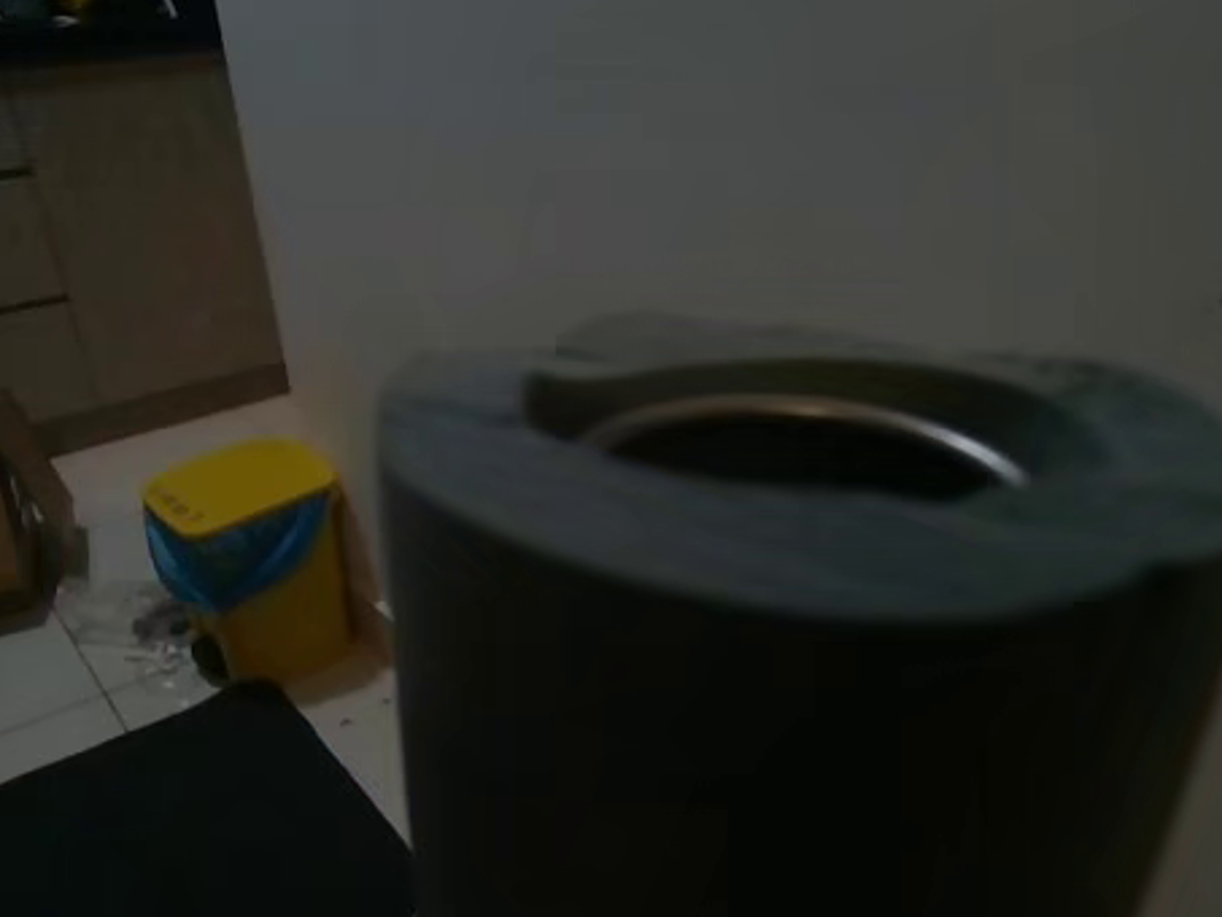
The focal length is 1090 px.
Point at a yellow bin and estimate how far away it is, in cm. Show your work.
Location: (241, 519)
Opposite edges: (158, 571), (338, 554)
Apparent size = sqrt((338 - 158)^2 + (571 - 554)^2) = 181 px
Actual size: about 22.2 cm
Depth = focal length * actual size / apparent size = 1090 * 22.2 / 181 = 133.7 cm
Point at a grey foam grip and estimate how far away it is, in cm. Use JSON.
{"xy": [799, 775], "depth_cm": 8.5}
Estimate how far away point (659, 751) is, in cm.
10.2
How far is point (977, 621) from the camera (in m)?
0.092
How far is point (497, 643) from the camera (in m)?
0.109
